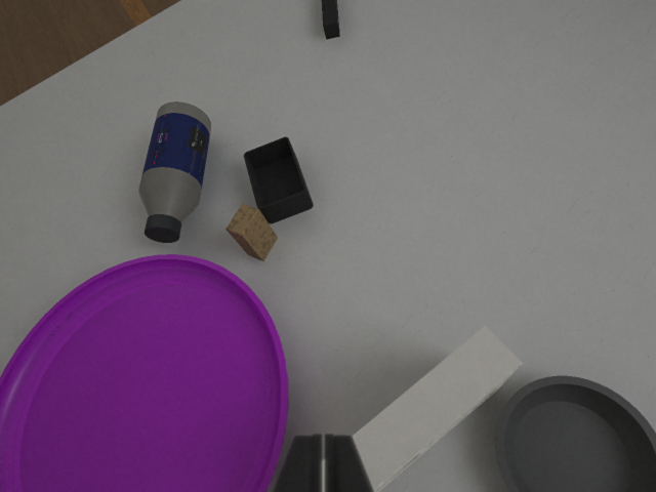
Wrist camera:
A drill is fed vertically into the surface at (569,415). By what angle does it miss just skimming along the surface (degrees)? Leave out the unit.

90

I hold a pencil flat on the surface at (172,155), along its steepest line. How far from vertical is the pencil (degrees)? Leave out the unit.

63

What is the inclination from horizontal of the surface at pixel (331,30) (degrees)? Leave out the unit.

89

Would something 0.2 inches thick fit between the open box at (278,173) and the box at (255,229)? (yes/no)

yes

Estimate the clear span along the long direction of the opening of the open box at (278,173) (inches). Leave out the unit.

2.6

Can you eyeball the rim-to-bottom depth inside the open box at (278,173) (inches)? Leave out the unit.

1.0

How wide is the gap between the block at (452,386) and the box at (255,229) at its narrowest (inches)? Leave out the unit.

6.7

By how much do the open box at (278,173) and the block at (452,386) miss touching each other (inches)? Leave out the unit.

7.4

